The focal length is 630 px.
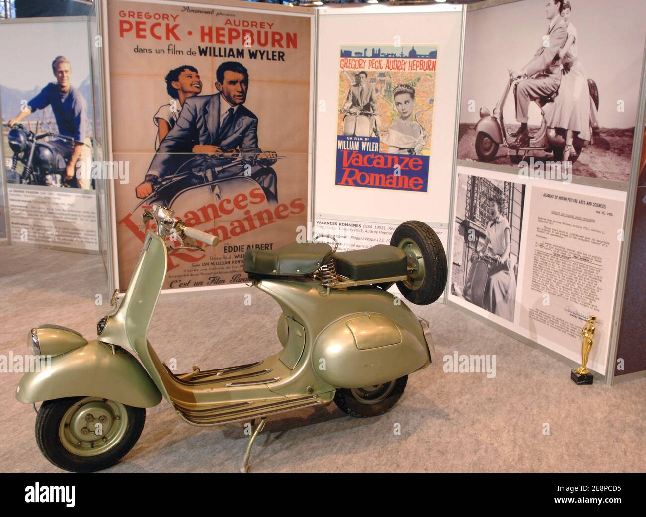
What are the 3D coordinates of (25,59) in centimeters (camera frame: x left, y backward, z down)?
(272, -573, -182)

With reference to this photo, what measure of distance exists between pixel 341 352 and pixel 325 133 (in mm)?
2379

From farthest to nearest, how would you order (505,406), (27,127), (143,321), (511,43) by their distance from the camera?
(27,127)
(511,43)
(505,406)
(143,321)

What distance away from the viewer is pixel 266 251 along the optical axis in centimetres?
270

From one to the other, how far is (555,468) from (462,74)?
2.68 metres

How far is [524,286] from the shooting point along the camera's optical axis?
3914mm

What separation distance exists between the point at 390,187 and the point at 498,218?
2.68 feet

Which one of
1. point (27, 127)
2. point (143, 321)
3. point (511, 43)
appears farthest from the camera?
point (27, 127)

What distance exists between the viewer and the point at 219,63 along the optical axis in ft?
14.4

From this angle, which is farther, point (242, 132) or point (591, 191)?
point (242, 132)

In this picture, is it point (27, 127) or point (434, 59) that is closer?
point (434, 59)

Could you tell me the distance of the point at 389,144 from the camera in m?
4.46

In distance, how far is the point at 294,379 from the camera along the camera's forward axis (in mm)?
2713

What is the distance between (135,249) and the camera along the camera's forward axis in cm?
449

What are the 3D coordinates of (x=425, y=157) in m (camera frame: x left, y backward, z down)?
(-0.72, -4.42, -0.71)

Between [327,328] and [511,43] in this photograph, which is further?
[511,43]

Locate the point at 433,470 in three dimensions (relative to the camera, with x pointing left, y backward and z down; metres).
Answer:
(-0.46, -2.61, 0.88)

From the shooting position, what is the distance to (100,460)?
2.47 metres

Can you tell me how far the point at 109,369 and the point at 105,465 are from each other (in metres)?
0.42

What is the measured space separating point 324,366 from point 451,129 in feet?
7.69

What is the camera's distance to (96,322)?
4.16 m

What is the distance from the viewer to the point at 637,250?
10.7 feet
